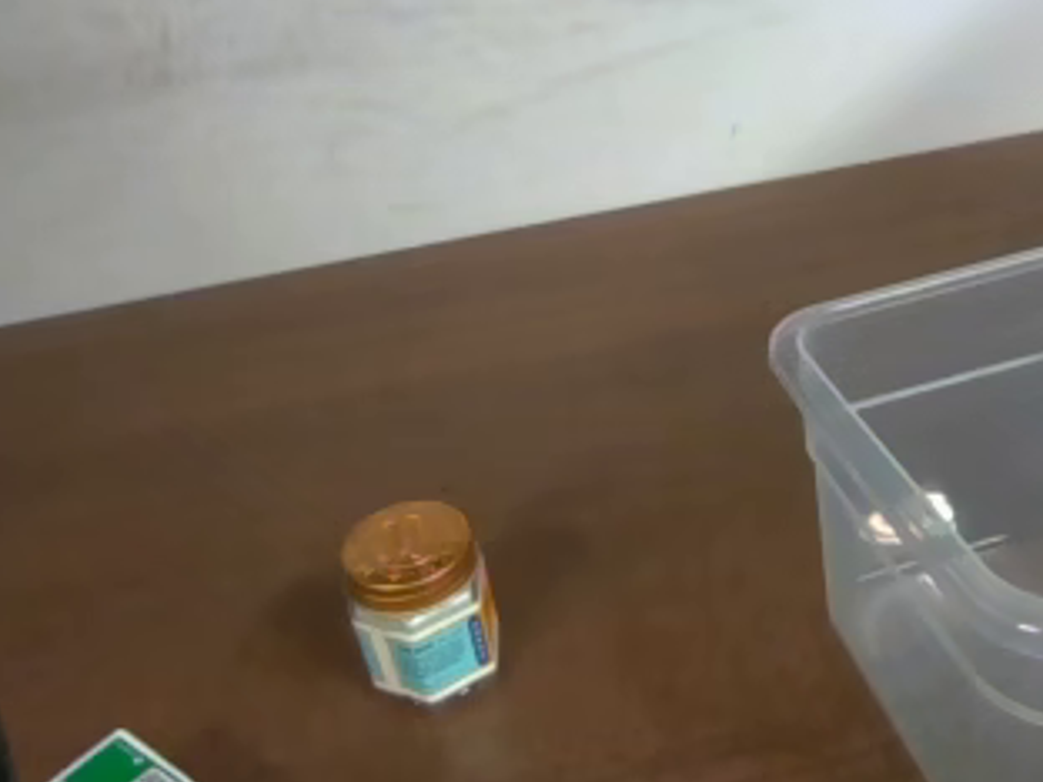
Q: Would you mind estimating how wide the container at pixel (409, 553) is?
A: ~4.0 centimeters
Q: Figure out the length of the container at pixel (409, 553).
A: ~6.1 centimeters
